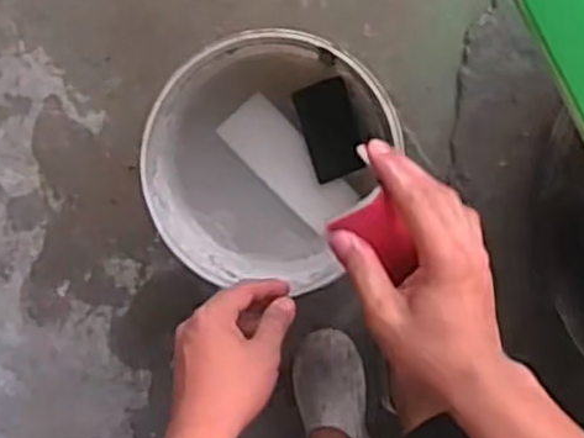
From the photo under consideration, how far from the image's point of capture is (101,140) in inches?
49.51

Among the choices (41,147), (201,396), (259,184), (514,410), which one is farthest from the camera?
(41,147)

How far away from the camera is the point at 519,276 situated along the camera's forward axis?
1.27 metres

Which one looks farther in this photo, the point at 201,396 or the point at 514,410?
the point at 201,396

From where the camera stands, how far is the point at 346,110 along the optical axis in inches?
42.16

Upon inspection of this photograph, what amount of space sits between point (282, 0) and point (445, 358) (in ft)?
2.77

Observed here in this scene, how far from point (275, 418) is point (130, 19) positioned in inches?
24.70

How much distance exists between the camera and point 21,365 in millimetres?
1311

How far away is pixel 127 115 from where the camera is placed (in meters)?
1.25

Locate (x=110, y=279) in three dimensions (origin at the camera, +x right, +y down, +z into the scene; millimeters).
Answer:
(-272, 88, 1295)

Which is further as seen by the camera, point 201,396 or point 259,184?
point 259,184

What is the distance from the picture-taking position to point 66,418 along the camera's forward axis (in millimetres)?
1326

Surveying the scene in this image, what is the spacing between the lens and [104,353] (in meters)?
1.32

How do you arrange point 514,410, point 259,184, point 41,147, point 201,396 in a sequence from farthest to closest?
point 41,147 > point 259,184 > point 201,396 > point 514,410

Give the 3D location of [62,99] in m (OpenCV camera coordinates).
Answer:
(-0.341, -0.181, 1.256)

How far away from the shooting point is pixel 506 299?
1.28 meters

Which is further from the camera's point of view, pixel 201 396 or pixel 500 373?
pixel 201 396

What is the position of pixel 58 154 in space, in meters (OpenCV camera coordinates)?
(-0.348, -0.099, 1.272)

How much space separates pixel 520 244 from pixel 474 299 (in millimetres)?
785

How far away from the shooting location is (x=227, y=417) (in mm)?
574

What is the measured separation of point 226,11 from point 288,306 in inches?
28.26

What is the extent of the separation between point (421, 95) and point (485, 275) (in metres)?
0.76

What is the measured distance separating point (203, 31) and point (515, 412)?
88.5 cm
